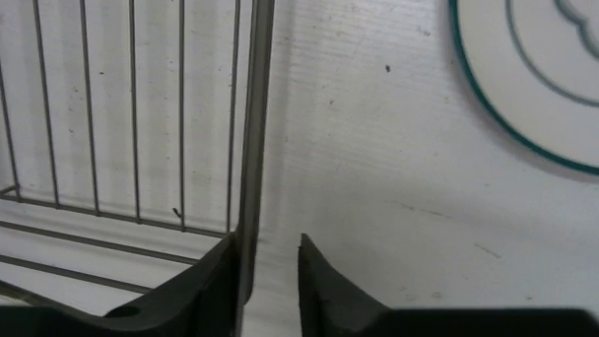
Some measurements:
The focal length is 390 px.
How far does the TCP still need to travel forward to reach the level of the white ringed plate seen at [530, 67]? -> 0.088 m.
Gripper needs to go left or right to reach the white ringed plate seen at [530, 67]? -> Right.
